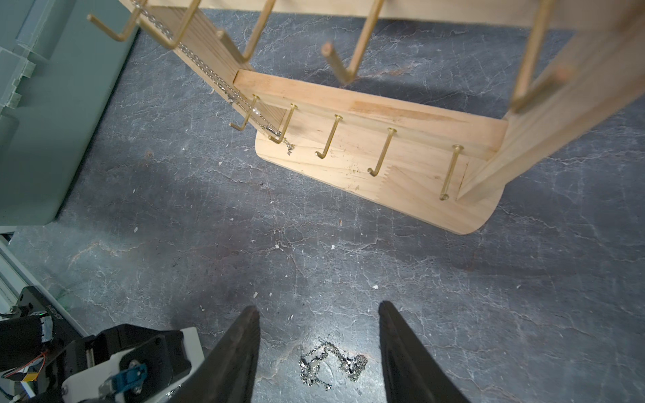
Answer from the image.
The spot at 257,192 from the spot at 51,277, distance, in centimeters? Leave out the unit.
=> 41.3
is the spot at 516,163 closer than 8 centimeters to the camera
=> No.
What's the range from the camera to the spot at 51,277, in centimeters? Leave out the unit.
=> 37.7
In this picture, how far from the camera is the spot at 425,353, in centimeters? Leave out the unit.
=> 6.7
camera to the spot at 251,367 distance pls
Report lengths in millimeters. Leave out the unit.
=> 77
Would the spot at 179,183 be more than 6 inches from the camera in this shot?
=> Yes.
